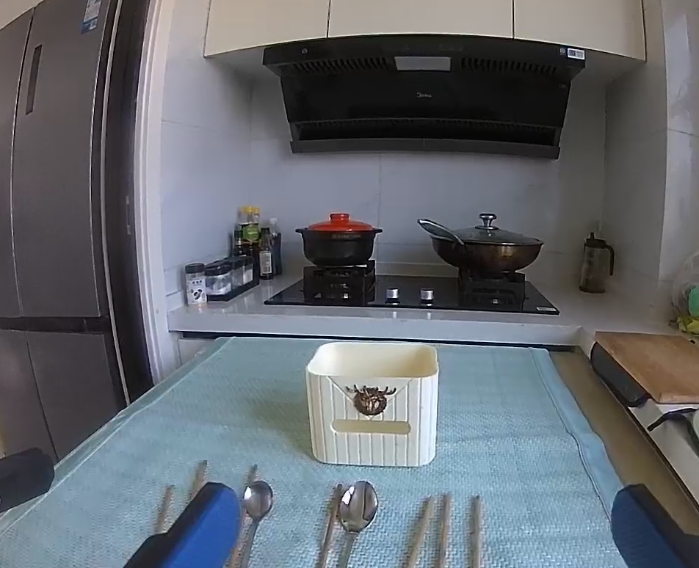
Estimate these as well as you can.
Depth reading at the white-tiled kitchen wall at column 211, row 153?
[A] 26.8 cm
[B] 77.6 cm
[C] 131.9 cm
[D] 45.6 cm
C

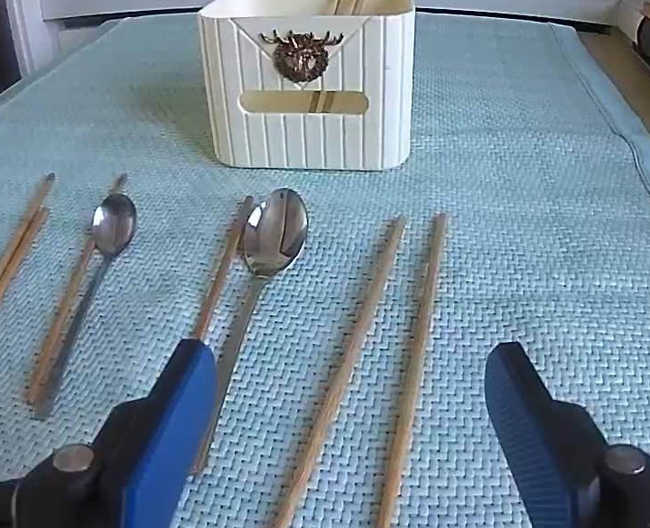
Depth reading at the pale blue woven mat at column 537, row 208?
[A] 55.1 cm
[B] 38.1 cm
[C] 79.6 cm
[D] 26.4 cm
B

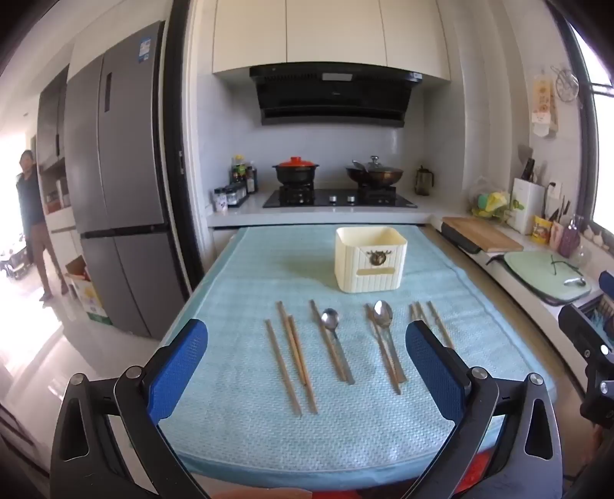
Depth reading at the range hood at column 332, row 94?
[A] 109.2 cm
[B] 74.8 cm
A

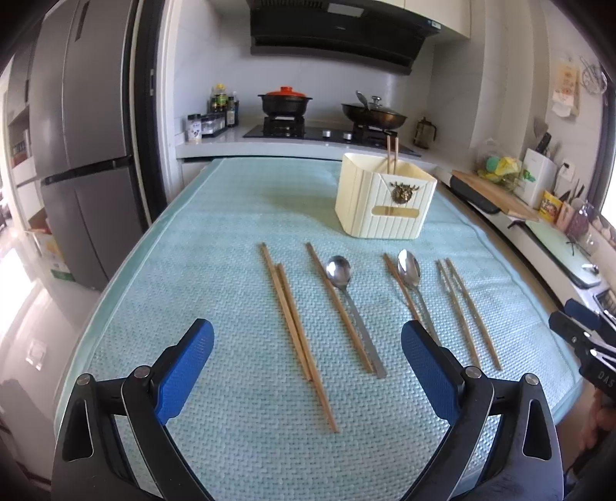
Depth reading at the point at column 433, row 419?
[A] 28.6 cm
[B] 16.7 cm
B

